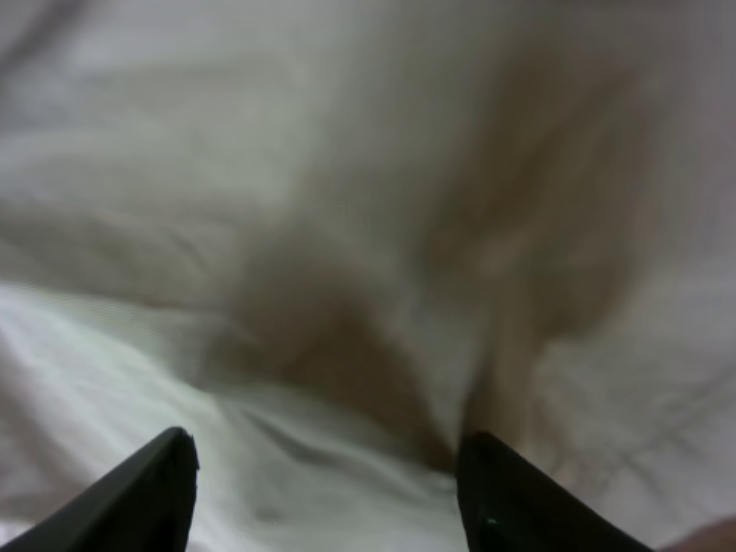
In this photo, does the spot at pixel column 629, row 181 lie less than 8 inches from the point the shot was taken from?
Yes.

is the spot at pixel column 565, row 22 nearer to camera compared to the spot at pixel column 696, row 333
Yes.

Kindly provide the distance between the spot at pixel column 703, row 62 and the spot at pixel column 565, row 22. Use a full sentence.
Taking depth into account, the spot at pixel column 703, row 62 and the spot at pixel column 565, row 22 are 1.0 inches apart.

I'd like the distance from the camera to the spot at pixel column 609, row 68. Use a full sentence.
The distance from the camera to the spot at pixel column 609, row 68 comes out to 3.9 inches.

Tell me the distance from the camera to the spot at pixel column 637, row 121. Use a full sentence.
The image puts the spot at pixel column 637, row 121 at a depth of 4.1 inches.

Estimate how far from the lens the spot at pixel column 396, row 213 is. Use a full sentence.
Looking through the camera, the spot at pixel column 396, row 213 is about 4.3 inches away.

